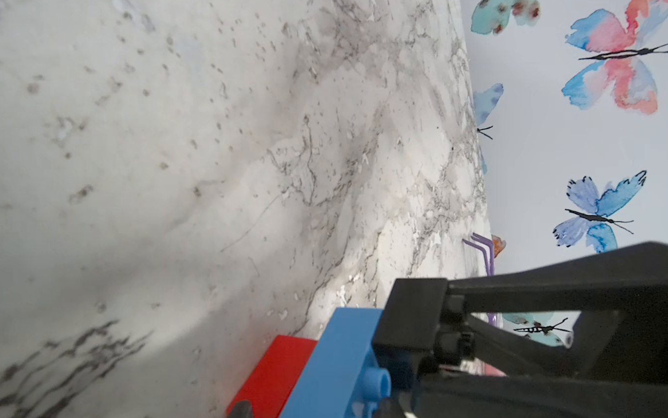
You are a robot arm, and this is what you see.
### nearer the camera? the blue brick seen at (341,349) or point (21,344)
Point (21,344).

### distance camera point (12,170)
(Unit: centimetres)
6 cm.

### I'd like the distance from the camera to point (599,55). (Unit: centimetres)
53 cm.

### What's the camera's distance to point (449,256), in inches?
13 in.

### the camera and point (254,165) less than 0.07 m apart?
No.

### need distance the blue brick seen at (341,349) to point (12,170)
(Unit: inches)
4 in.

